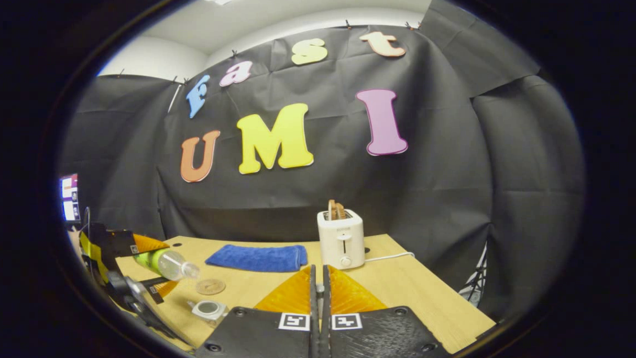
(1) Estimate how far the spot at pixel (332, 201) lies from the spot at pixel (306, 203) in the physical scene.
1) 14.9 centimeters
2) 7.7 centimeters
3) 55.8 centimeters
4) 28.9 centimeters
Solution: 1
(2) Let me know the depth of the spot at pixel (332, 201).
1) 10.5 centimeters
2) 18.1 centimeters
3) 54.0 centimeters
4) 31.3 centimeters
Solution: 3
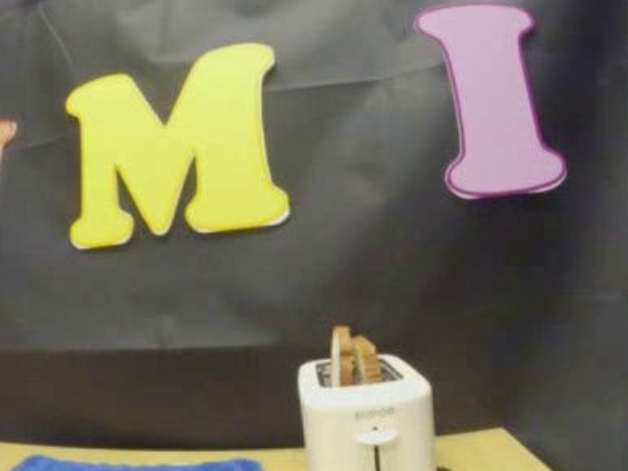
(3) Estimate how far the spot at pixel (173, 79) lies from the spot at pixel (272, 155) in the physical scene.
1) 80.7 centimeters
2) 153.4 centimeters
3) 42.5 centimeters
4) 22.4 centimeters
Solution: 4
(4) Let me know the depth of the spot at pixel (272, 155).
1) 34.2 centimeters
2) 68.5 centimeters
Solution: 2
